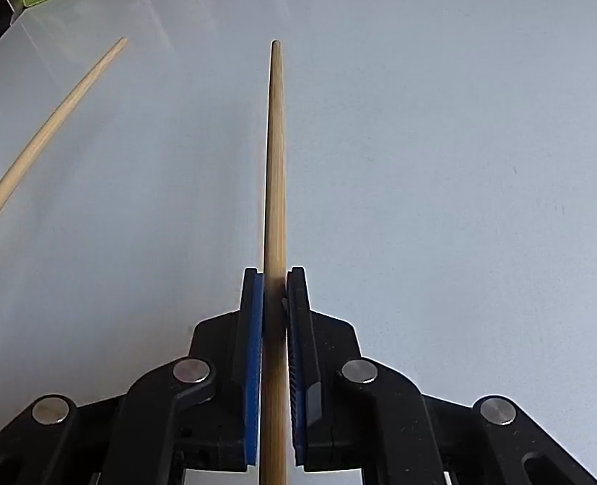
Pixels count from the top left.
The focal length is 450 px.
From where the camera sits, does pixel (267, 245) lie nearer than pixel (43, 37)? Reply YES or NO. YES
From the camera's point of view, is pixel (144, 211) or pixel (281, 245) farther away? pixel (144, 211)
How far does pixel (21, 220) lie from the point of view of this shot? Pixel (21, 220) sits about 22.4 cm away.
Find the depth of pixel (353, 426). Close to 7.5 cm.
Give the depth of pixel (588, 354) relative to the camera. Pixel (588, 354) sits about 13.1 cm away.
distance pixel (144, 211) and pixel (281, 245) My estimate is 10.2 cm.
